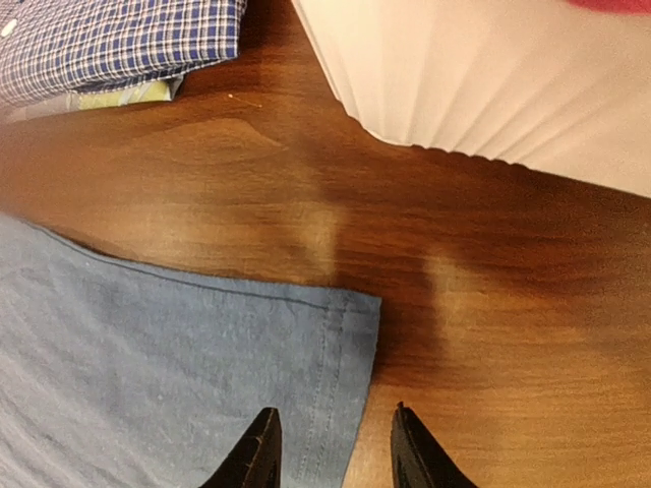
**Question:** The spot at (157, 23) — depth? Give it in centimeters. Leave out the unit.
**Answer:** 10.6

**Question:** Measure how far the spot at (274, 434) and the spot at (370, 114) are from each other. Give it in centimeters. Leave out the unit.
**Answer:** 10.5

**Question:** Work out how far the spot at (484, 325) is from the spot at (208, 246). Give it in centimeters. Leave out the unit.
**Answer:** 11.7

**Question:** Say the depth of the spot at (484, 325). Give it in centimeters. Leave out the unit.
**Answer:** 12.3

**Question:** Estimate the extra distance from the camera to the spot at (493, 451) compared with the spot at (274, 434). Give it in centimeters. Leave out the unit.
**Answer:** 3.0

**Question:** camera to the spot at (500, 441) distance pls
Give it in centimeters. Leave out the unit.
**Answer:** 11.8

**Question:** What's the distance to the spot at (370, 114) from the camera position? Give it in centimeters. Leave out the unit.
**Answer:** 11.0

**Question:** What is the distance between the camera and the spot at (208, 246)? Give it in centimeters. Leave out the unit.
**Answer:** 13.9

